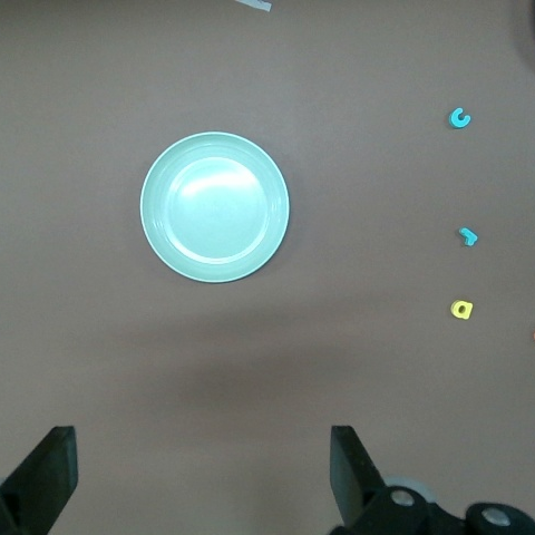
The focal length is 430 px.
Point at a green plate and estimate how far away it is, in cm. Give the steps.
Position in the image: (214, 208)
Opposite edges: (140, 207), (289, 207)
Span in the image = 289 − 140 = 149 px
Actual span ≈ 19.6 cm
Depth = focal length × actual span / span in the image = 430 × 19.6 / 149 = 56.6 cm
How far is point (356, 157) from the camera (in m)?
0.582
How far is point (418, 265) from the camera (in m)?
0.599
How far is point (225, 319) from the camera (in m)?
0.614
